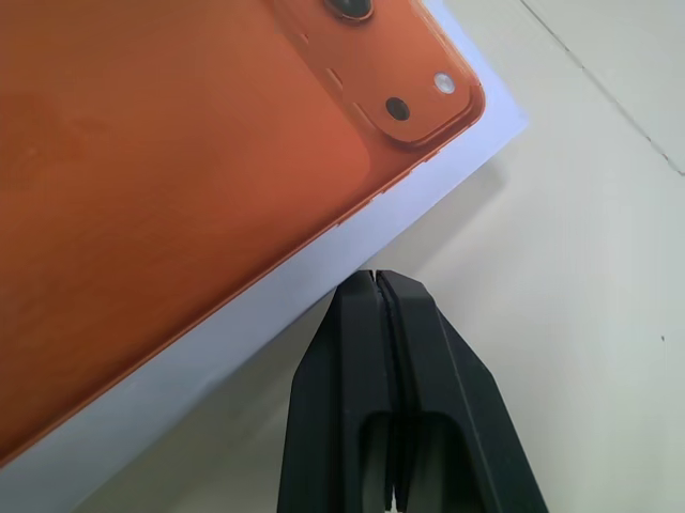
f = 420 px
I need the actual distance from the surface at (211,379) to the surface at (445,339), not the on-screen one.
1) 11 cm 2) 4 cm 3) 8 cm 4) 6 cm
2)
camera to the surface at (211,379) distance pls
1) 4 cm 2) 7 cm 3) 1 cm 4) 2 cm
2)
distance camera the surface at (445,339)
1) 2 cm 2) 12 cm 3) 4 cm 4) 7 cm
4)
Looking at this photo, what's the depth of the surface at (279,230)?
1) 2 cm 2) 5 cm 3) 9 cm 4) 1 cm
3)
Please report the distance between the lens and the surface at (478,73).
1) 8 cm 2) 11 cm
2)
